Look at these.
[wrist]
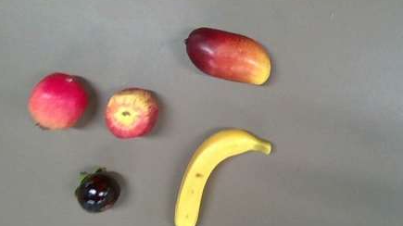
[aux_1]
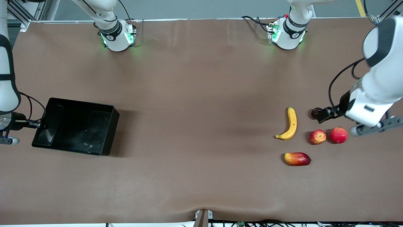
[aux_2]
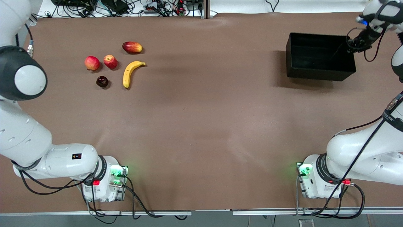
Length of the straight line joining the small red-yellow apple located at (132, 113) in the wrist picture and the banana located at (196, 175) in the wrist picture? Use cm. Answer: 12.6 cm
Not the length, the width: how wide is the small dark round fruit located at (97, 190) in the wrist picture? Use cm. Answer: 5.9 cm
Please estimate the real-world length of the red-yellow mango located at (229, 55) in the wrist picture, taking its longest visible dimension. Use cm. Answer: 11.9 cm
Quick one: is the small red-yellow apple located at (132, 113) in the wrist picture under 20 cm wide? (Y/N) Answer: Y
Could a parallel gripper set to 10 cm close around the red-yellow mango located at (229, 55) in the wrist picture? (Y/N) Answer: Y
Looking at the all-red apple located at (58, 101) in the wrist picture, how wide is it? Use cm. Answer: 8.2 cm
